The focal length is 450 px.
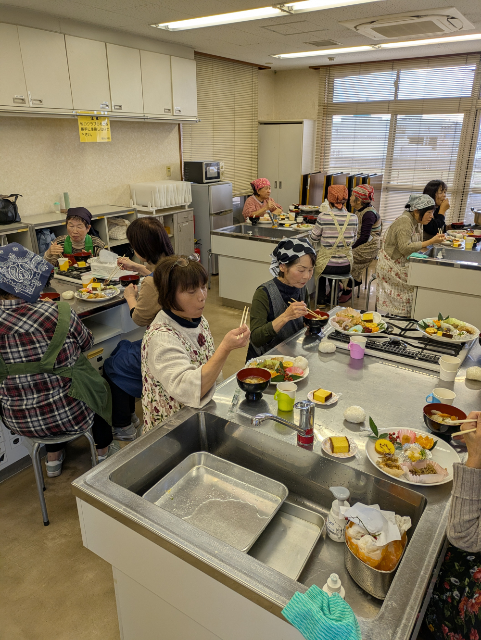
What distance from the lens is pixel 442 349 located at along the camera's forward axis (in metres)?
2.23

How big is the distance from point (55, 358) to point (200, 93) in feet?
18.6

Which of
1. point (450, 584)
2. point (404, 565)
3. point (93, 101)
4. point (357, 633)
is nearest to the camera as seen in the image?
point (357, 633)

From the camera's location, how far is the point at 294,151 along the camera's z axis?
7.63 m

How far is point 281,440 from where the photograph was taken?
1.58 metres

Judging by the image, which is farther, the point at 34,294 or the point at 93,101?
the point at 93,101

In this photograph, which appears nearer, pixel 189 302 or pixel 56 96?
pixel 189 302

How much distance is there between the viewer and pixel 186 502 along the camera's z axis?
1513mm

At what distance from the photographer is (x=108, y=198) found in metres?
5.64

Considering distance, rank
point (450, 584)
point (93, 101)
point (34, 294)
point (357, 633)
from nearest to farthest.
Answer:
point (357, 633)
point (450, 584)
point (34, 294)
point (93, 101)

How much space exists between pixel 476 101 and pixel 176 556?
7.55 metres

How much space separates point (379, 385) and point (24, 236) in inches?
149

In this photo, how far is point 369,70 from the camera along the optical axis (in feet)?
23.8

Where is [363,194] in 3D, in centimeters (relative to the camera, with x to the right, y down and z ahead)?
(143, -146, 518)

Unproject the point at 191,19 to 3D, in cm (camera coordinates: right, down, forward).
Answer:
(-47, -289, 432)

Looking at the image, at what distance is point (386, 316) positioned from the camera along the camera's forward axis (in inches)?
105

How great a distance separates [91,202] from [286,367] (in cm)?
429

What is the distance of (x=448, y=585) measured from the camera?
146cm

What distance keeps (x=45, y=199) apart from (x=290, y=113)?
516 cm

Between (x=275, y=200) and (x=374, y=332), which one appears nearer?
(x=374, y=332)

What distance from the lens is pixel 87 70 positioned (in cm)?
454

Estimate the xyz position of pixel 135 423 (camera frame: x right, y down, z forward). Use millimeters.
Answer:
(-721, 709, 3070)

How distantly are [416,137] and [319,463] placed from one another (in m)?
7.10
